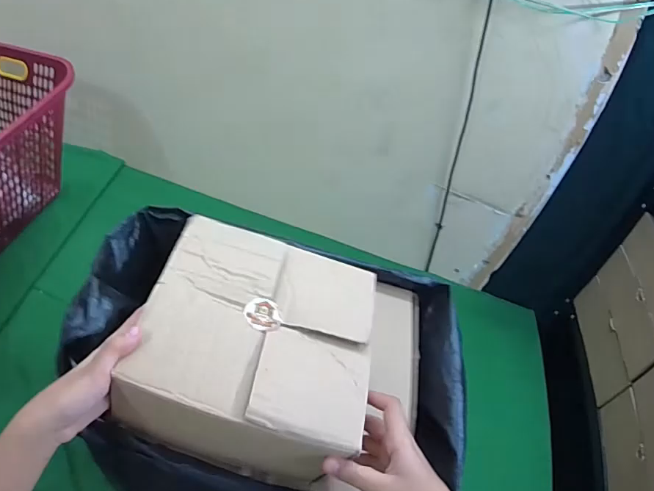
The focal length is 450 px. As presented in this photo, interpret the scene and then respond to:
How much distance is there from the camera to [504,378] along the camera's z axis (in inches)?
40.89

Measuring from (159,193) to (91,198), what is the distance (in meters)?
0.17

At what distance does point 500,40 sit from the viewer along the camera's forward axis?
2.385ft

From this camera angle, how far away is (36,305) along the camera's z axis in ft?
2.31

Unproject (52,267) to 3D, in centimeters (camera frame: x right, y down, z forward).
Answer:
(-53.7, 5.6, 77.3)

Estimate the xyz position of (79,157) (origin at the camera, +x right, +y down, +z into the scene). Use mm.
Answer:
(-619, -217, 994)

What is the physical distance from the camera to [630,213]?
89.4 centimetres

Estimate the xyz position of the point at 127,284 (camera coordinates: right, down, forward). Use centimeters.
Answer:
(-22.3, 4.8, 47.3)

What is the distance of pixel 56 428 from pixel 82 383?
4.6 cm

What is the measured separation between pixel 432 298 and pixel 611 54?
0.62m

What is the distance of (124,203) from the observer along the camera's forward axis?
3.163 ft

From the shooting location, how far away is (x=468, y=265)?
1.13 meters

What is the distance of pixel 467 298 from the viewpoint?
3.887 feet

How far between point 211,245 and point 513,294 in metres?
1.01

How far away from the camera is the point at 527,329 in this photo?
113.9 cm

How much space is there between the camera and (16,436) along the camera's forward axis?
260 mm

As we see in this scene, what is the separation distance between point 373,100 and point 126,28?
0.54 meters

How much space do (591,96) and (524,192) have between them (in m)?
0.27
